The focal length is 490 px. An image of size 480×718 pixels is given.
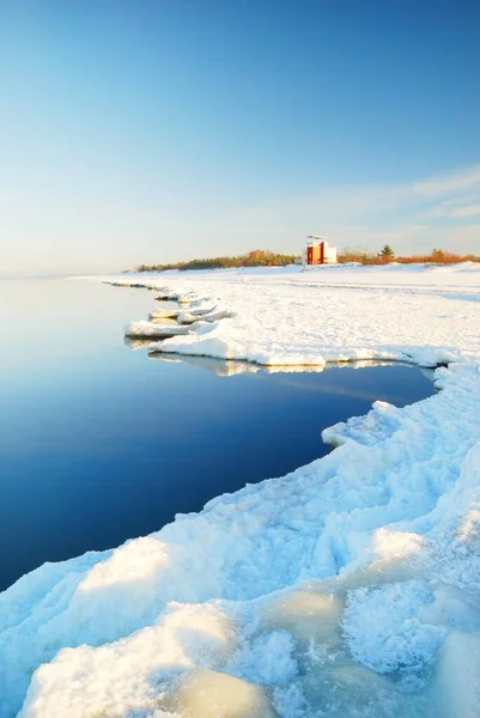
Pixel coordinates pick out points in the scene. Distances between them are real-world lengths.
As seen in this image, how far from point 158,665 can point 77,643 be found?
3.09 ft

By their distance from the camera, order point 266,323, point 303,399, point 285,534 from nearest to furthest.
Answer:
1. point 285,534
2. point 303,399
3. point 266,323

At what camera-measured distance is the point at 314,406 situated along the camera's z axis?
27.8 feet

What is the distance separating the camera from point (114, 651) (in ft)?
7.18

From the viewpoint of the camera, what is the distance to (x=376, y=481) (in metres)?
4.82

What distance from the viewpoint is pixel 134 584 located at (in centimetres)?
314

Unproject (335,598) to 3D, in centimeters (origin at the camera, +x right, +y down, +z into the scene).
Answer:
(51, 127, 260)

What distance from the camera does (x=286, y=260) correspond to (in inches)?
2606

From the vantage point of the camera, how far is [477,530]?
318 centimetres

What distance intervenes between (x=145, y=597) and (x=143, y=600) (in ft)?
0.08

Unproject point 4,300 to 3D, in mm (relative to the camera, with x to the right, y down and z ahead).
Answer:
(-17506, -4310, 36500)

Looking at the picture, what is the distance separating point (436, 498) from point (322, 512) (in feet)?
3.27

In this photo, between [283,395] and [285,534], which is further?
[283,395]

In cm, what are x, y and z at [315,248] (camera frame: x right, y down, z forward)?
(845, -1240, 5506)

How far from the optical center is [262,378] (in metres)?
10.3

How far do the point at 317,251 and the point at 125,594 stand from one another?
5465cm

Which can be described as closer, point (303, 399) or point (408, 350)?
point (303, 399)

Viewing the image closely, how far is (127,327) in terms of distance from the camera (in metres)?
15.9

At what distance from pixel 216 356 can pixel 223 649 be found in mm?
10129

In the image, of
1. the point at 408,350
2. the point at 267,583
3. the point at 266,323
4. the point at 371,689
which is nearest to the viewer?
the point at 371,689

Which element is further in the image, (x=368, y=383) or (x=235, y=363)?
(x=235, y=363)

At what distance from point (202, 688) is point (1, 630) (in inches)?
71.8

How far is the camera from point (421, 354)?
36.1 feet
